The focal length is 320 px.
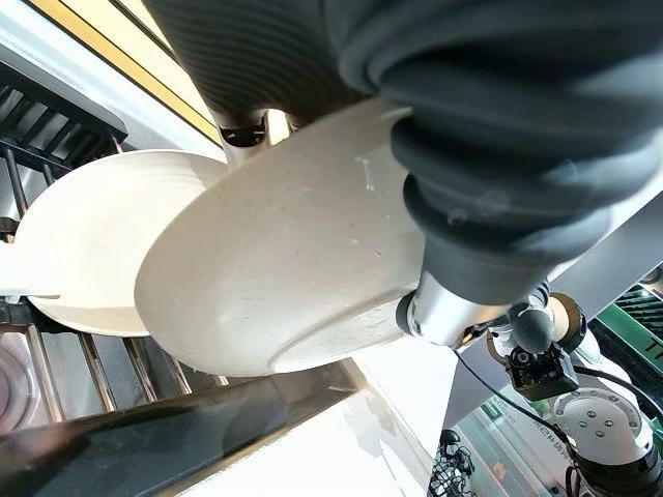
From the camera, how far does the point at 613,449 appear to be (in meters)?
0.28

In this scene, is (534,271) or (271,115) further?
(271,115)

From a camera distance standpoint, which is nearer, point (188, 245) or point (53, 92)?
point (188, 245)

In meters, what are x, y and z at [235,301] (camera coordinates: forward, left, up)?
(0.110, 0.035, -0.012)

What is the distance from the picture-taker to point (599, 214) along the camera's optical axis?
0.201 feet

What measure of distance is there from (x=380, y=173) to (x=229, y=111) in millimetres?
52

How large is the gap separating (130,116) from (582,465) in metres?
0.67

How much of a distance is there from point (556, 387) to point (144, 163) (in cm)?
41.8

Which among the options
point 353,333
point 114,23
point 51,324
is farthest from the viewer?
point 114,23

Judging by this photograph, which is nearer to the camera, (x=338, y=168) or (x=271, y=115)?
(x=338, y=168)

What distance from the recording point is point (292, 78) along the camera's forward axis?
7.9 cm

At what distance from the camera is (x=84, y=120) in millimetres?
383

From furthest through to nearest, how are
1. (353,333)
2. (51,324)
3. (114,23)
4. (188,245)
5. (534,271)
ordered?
1. (114,23)
2. (51,324)
3. (353,333)
4. (188,245)
5. (534,271)

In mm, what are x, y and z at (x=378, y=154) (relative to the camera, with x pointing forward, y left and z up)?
(77, -9, 27)

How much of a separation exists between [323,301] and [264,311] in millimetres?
21

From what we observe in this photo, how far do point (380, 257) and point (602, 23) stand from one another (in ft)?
0.23

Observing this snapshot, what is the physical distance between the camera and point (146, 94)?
18.96 inches

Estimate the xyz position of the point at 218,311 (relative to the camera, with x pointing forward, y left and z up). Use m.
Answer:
(0.114, 0.042, -0.016)

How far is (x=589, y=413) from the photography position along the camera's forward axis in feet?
0.92

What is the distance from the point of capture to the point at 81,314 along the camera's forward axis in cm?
26.7

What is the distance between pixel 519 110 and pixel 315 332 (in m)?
0.10

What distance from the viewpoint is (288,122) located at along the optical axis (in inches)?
4.07

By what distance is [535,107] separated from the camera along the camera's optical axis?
0.155 feet
